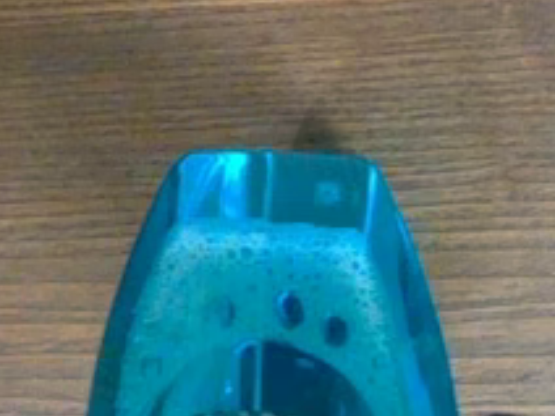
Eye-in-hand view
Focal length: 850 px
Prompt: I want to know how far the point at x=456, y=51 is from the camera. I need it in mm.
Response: 210 millimetres.

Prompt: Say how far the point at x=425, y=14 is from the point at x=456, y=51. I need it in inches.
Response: 0.5 inches.

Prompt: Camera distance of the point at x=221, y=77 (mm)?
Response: 218 millimetres.

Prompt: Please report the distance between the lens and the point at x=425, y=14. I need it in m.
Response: 0.211 metres.

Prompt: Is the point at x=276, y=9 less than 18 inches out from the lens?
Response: Yes.

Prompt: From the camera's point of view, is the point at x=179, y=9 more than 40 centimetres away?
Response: No.

